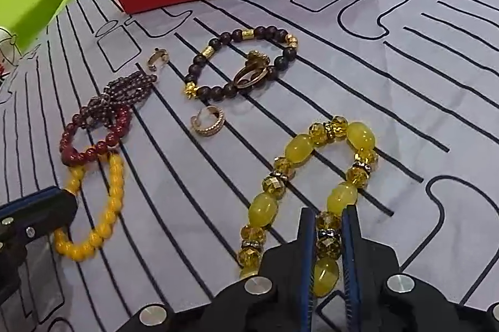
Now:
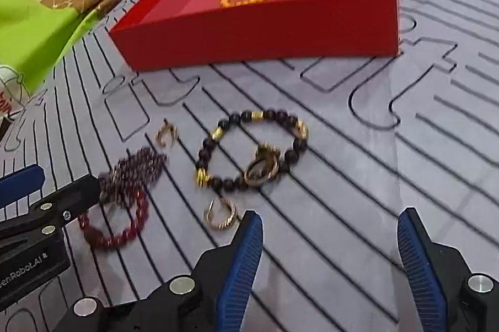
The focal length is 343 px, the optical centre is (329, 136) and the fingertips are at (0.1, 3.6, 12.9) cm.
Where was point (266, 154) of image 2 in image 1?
[255, 61]
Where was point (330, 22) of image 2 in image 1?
out of view
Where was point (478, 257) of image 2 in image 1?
[472, 152]
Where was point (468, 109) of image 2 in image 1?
[457, 24]
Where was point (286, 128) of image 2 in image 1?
[275, 43]
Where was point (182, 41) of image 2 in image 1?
out of view
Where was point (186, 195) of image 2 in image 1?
[174, 108]
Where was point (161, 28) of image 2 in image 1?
out of view
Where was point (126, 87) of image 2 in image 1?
[119, 28]
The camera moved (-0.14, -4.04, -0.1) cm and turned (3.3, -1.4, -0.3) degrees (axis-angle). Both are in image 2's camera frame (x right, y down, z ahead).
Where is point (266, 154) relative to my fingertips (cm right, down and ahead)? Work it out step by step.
In image 1: (255, 61)
Lens distortion: small
With the camera's turn undone = (255, 61) rotated by (-3.3, 1.4, 0.3) degrees = (265, 81)
Shift in y = 81 − 154 = -73 px
Pixels from centre = 81 − 136 = -55 px
Depth = (focal length × move down − pixels from centre × move ahead) / shift = (343 × (-4.04) − (-55) × (-0.1)) / (-73) = (-1385.72 − 5.5) / (-73) = -1391.22 / (-73) = 19.1 cm
Right of the camera = (x − centre x) × depth / focal length = (266 − 329) × 19.1 / 343 = -3.5 cm
Down from the camera = (y − centre y) × depth / focal length = (154 − 136) × 19.1 / 343 = 1.0 cm
Offset = (right, down, depth) − fingertips = (-3.5, 1.0, 19.1) − (0.1, 3.6, 12.9) = (-3.6, -2.6, 6.2) cm
Between the fingers? no
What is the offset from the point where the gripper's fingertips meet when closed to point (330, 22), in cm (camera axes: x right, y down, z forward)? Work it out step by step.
In image 1: out of view, so can't triangulate
Depth by eye ≈ 21.2 cm
Right of the camera ≈ 0.0 cm
Down from the camera ≈ -7.3 cm
Offset = (right, down, depth) − fingertips = (0.0, -7.3, 21.2) − (0.1, 3.6, 12.9) = (-0.1, -10.9, 8.3) cm
Between the fingers? no
